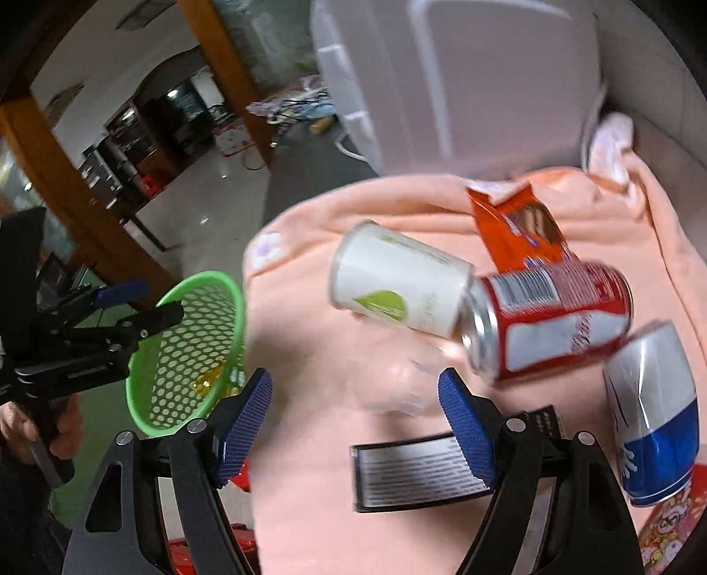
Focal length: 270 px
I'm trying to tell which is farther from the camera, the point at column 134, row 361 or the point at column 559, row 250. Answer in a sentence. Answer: The point at column 134, row 361 lies farther out.
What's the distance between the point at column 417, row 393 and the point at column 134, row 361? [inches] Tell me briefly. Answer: 17.9 inches
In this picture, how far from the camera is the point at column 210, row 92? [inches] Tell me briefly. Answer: 134.9 inches from the camera.
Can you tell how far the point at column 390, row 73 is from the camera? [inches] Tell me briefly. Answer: Looks like 6.2 inches.
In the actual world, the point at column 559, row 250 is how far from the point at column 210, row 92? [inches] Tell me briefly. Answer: Somewhere around 227.8 inches.
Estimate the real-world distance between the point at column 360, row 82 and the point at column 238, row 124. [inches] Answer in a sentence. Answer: It comes to 164.5 inches.
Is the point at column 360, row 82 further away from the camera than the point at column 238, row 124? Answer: no
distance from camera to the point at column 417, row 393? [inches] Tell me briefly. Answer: Looks like 6.7 inches.
